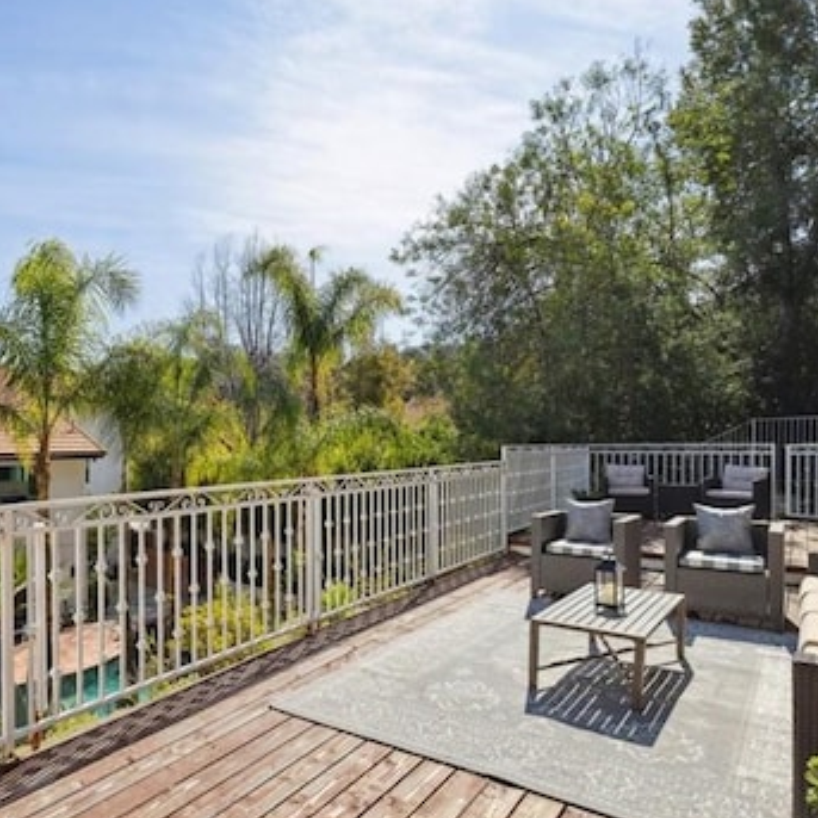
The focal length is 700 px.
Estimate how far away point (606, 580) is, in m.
3.965
